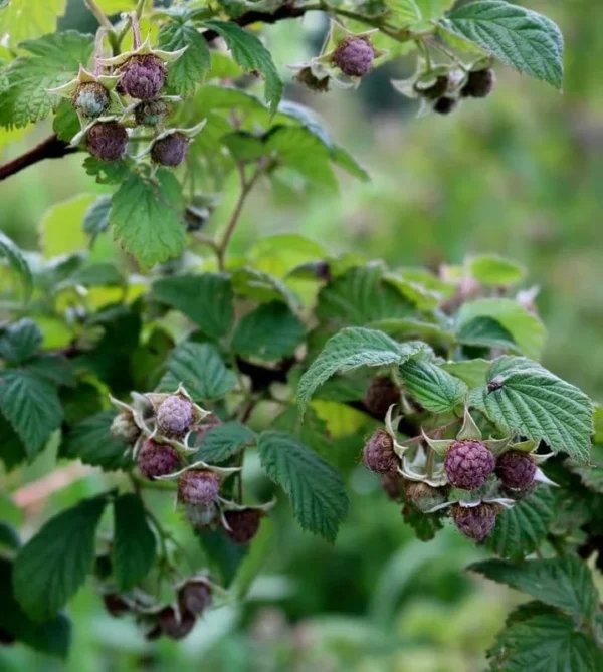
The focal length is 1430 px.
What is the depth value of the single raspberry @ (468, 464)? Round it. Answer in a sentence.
It's roughly 15 inches from the lens.

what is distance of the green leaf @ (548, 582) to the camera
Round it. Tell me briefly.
Roughly 18 inches.

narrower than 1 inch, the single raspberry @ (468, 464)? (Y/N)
Y

